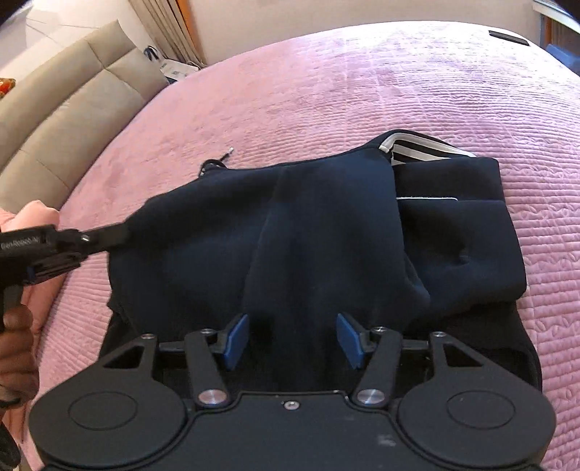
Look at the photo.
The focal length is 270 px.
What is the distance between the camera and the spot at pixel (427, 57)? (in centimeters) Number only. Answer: 49.1
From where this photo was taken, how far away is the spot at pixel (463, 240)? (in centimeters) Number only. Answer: 18.8
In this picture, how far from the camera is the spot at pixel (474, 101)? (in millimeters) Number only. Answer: 350
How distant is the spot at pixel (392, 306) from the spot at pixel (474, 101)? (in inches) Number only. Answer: 17.8
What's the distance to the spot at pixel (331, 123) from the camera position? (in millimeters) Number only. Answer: 418
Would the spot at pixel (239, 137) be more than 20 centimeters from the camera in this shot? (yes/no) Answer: Yes.
